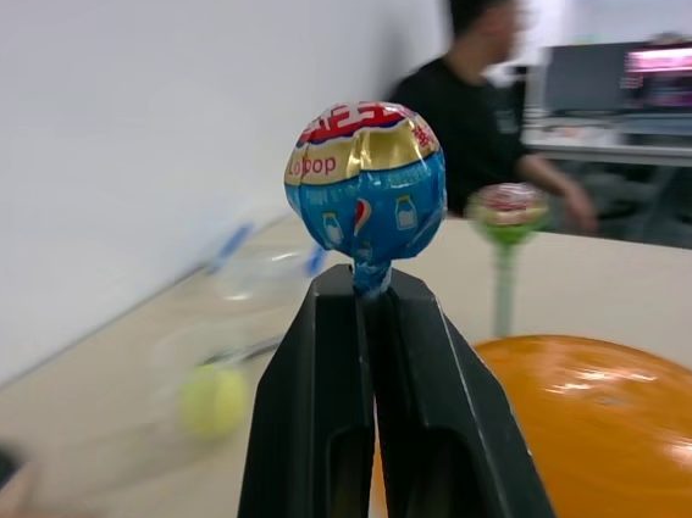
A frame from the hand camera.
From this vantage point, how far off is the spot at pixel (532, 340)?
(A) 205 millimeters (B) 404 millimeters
A

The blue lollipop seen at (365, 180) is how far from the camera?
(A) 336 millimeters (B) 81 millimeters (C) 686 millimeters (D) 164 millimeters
B

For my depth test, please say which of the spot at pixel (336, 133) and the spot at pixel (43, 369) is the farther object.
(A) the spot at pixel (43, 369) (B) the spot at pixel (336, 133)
A

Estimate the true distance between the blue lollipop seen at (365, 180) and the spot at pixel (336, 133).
12 millimeters.

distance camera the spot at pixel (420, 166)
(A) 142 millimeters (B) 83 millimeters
B

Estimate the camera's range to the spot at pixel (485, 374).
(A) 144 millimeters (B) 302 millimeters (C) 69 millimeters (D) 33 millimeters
C

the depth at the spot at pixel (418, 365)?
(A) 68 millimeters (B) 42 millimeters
A

